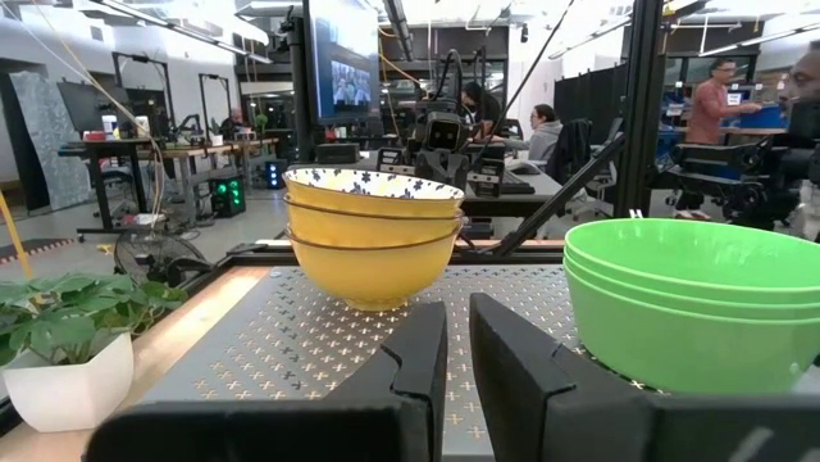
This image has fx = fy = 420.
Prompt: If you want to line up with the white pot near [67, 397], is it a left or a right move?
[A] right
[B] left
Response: B

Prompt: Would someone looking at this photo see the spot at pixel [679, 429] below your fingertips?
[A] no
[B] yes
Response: B

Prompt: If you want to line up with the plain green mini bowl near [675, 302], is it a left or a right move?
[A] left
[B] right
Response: B

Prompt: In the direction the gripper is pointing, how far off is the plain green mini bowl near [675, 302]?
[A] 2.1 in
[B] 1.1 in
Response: A

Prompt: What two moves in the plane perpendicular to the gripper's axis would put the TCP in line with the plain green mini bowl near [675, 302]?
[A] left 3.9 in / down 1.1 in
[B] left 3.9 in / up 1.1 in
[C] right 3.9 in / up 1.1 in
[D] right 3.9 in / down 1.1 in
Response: D

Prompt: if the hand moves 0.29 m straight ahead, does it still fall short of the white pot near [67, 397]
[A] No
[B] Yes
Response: A

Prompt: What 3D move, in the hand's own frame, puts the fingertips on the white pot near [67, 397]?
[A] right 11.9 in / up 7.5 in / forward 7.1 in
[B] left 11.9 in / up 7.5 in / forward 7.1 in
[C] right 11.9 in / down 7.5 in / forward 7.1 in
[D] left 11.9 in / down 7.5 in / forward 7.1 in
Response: D

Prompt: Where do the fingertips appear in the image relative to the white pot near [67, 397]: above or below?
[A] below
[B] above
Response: B

